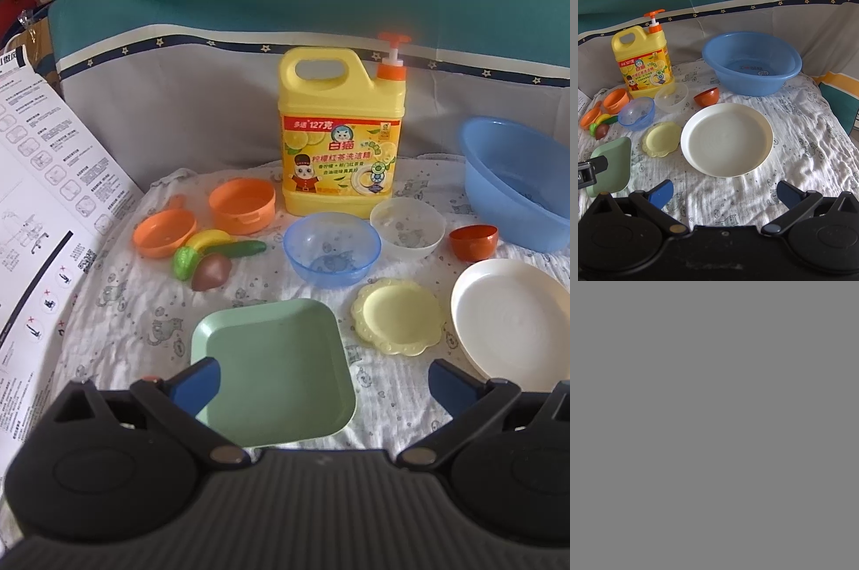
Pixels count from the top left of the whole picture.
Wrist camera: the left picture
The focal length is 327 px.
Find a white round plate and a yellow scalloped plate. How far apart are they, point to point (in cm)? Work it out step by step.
White round plate: pixel (519, 318), depth ≈ 33.0 cm
Yellow scalloped plate: pixel (396, 316), depth ≈ 33.4 cm
Difference across the image ≈ 15.3 cm
Depth difference = 33.4 - 33.0 = 0.4 cm
Total distance = sqrt(difference across the image^2 + depth difference^2) = sqrt(15.3^2 + 0.4^2) = 15.3 cm
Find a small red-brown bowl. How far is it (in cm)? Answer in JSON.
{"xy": [473, 242], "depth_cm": 35.8}
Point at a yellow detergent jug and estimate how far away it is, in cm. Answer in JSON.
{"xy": [342, 132], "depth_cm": 35.1}
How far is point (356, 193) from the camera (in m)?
0.410
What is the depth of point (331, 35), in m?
0.414
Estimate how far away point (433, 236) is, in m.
0.396
